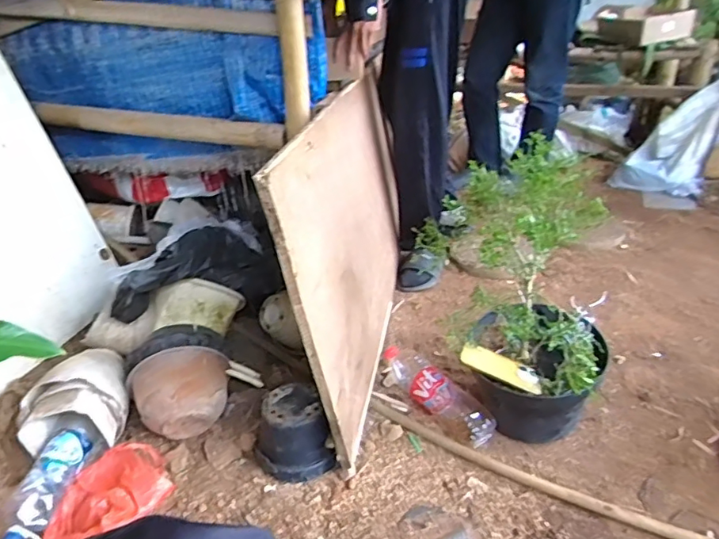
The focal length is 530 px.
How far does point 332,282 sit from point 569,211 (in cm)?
48.0

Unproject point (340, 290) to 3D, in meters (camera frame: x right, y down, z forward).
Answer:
(-0.039, 0.044, 1.114)

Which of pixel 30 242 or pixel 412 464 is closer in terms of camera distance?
pixel 412 464

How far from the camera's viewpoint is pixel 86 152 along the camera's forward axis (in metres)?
1.652

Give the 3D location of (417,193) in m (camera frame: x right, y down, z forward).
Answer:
(0.177, -0.233, 1.628)

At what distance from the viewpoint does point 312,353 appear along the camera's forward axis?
922 mm

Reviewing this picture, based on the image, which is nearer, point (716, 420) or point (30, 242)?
point (716, 420)

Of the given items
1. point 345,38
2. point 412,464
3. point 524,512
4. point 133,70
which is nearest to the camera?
point 524,512

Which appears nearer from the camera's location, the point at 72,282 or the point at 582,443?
the point at 582,443

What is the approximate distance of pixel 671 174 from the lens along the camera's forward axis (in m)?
2.287

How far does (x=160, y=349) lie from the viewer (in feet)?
3.963

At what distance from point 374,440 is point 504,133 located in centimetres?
188.5

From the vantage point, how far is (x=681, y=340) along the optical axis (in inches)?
52.09

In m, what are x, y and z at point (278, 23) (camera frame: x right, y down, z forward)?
(-0.185, -0.560, 1.219)

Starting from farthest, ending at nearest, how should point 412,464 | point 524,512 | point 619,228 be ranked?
1. point 619,228
2. point 412,464
3. point 524,512

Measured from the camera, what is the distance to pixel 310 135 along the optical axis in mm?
994

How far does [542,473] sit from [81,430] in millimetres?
937

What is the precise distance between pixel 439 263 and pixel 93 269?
1050 millimetres

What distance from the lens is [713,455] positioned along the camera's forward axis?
3.415 ft

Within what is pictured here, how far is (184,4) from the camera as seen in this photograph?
1336mm

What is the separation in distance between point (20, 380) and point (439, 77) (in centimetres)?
133.2

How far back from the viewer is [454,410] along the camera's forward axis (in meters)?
1.155

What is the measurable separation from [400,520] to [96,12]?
146.5cm
